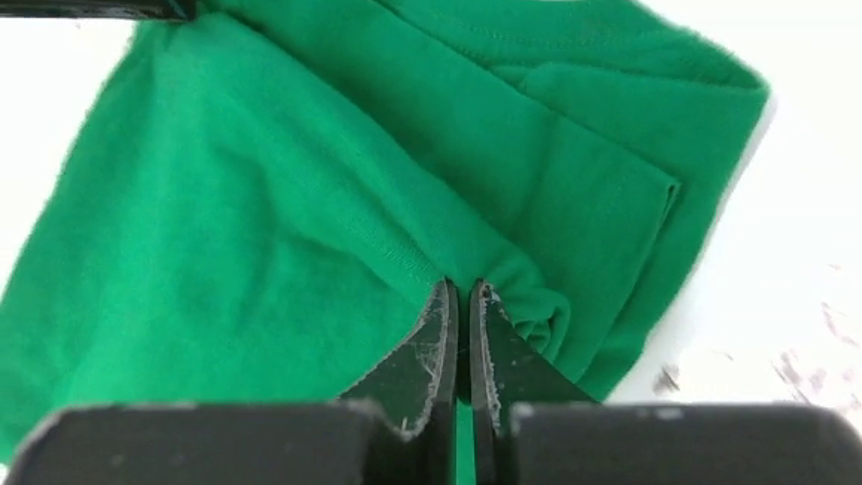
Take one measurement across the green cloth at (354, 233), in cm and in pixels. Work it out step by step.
True size ≈ 21.2 cm
Edges: (79, 136), (645, 336)
Apparent size = √((645 − 79)² + (336 − 136)²) = 600 px
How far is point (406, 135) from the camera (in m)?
0.19
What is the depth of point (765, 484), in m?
0.03
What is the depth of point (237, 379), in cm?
19.1
